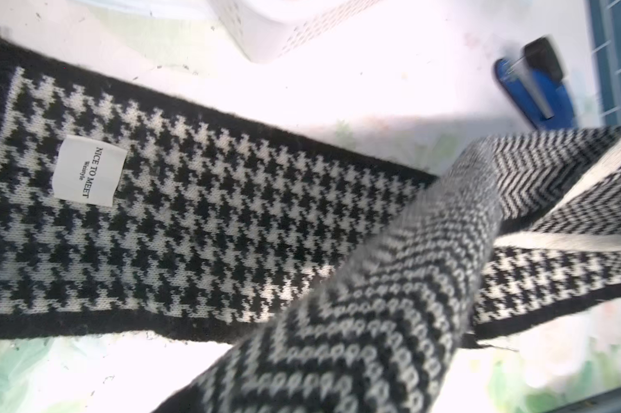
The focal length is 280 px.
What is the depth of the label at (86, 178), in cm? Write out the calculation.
True span ≈ 4.7 cm
Opposite edges: (81, 202), (95, 139)
Apparent span = √((95 − 81)² + (202 − 139)²) = 65 px
Depth = focal length × true span ÷ apparent span = 280 × 4.7 ÷ 65 = 20.2 cm
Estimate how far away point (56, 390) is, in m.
0.194
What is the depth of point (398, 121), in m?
0.322
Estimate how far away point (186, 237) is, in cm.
23.0
